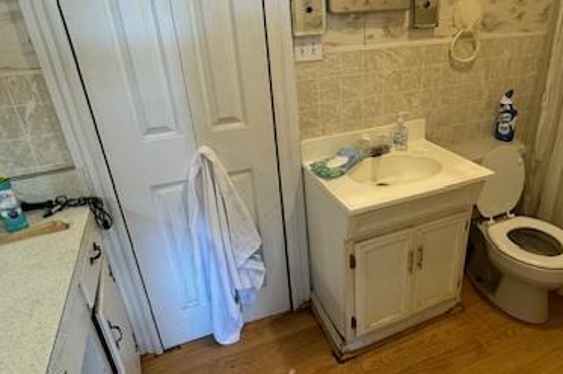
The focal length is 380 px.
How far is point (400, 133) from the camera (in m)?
1.710
